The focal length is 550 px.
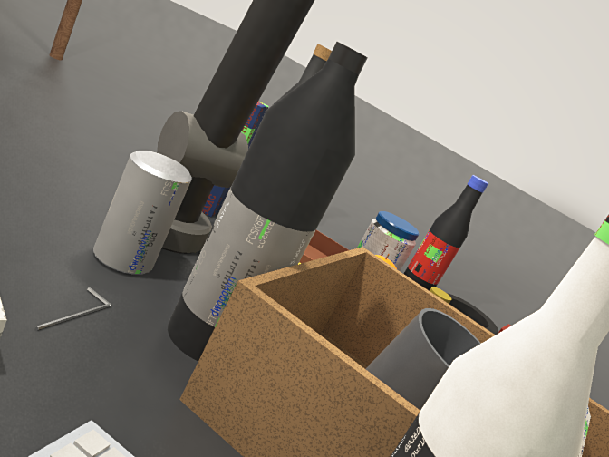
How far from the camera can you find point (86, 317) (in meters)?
0.51

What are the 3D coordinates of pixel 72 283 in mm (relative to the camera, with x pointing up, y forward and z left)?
(-53, 542, 223)

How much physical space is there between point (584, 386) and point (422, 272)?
0.67 metres

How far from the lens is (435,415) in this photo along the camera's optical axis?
29.0 centimetres

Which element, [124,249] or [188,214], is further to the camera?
[188,214]

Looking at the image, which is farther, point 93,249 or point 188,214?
point 188,214

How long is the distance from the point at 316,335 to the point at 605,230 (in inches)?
8.42

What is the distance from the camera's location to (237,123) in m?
0.66

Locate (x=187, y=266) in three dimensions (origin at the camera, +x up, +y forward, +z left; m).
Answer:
(-0.046, 0.681, 0.143)

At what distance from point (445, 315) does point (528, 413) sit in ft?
0.70

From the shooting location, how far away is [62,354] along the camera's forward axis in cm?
45.0

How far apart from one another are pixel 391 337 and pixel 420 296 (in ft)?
0.20

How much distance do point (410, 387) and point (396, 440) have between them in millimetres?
51

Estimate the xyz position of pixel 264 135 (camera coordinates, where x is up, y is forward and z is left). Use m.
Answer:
(0.079, 0.471, 0.034)

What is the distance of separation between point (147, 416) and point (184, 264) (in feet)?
0.89

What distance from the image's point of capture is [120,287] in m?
0.57

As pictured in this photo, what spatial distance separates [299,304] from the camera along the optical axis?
55.0 centimetres

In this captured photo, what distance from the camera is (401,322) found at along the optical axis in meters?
0.63

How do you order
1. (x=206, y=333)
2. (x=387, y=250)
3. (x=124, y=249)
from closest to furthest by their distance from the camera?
1. (x=206, y=333)
2. (x=124, y=249)
3. (x=387, y=250)

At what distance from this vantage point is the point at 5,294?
1.590 feet

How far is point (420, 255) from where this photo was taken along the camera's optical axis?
3.076 ft

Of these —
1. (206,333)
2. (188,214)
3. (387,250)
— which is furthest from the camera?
(387,250)
